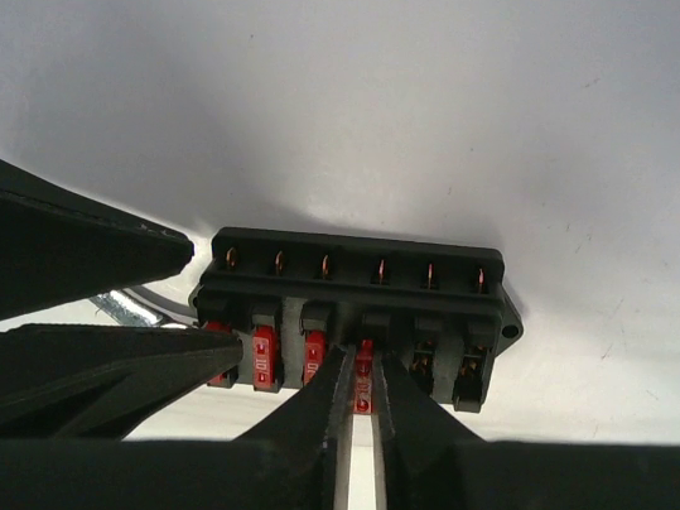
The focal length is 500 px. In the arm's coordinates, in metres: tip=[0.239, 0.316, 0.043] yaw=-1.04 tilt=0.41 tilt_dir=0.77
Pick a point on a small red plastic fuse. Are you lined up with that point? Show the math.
Small red plastic fuse: pixel (265, 335)
Where the gripper would land: (364, 313)
Error right in the picture ≈ -0.025 m
Error up in the picture ≈ 0.009 m (measured parallel to the ground, though from here the point appears below the landing spot)
Picture right, in the arm's axes = (cos(yaw), sin(yaw)) = (cos(-1.04), sin(-1.04)) = (0.506, -0.862)
Picture up, in the arm's axes = (-sin(yaw), cos(yaw)) = (0.862, 0.506)
Move = error right * picture right + error up * picture up = -0.025 * (0.506, -0.862) + 0.009 * (0.862, 0.506) = (-0.005, 0.026) m
New position = tip + move = (0.239, 0.316) + (-0.005, 0.026) = (0.234, 0.342) m
Distance to move = sqrt((-0.005)^2 + 0.026^2) = 0.026 m
Lined up (within 0.02 m)? 0.026 >= 0.02, so no
